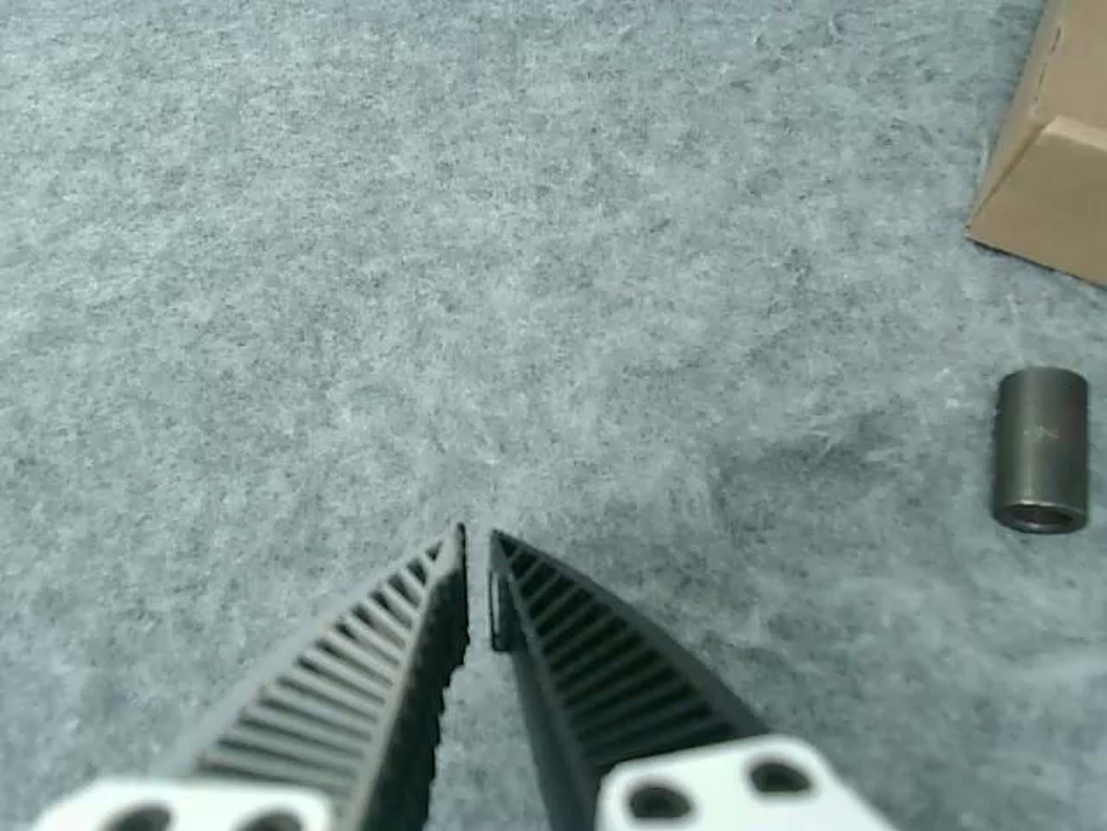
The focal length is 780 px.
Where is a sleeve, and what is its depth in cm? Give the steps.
Position in the image: (1042, 450)
Endpoints: (1040, 367), (1040, 534)
Span in the image = 534 - 367 = 167 px
Real span ≈ 3.6 cm
Depth = focal length · real span / span in the image = 780 · 3.6 / 167 = 16.8 cm
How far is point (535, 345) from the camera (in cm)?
20.1
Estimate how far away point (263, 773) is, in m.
0.078
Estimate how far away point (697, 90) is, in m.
0.231
